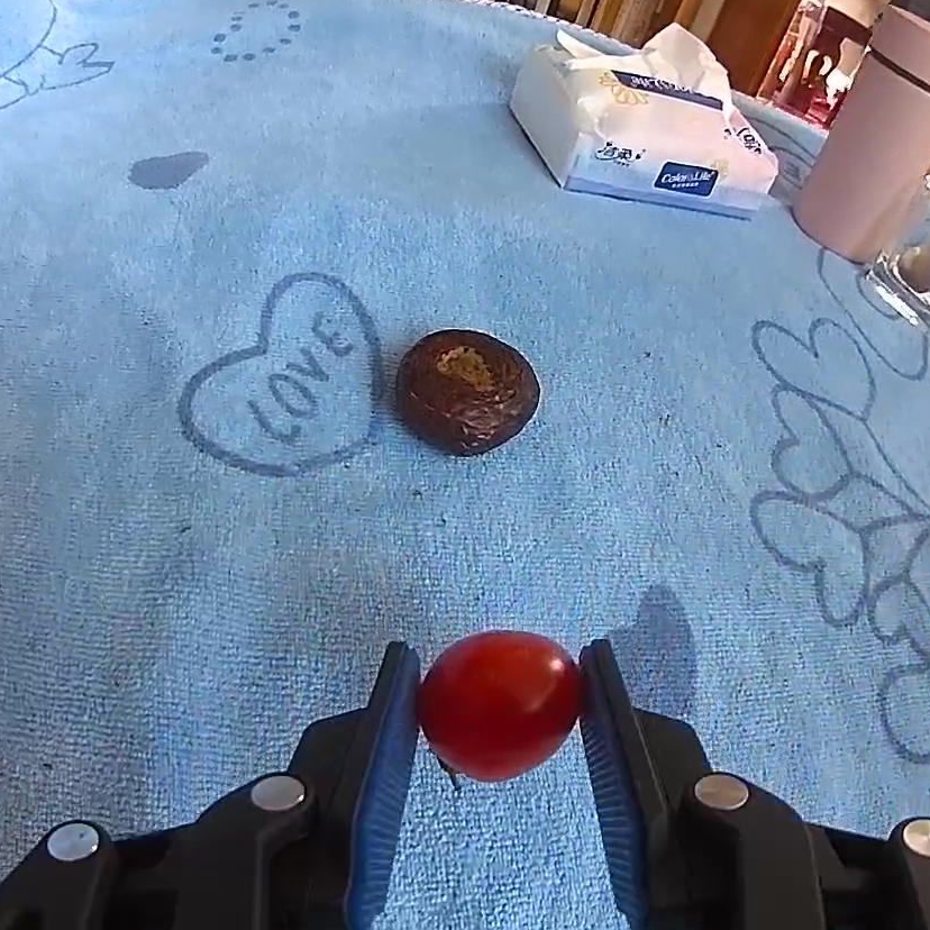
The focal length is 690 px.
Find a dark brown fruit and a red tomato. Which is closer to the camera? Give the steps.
Dark brown fruit: at (465, 393), depth ≈ 18.1 cm
Red tomato: at (499, 703), depth ≈ 11.3 cm
Compare the depths: 11.3 < 18.1
Closer: red tomato
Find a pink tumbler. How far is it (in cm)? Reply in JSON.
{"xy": [889, 131], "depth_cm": 30.5}
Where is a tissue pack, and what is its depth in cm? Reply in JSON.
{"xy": [645, 131], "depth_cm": 28.9}
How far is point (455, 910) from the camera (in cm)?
12.1
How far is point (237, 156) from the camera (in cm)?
24.7
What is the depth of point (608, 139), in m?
0.283
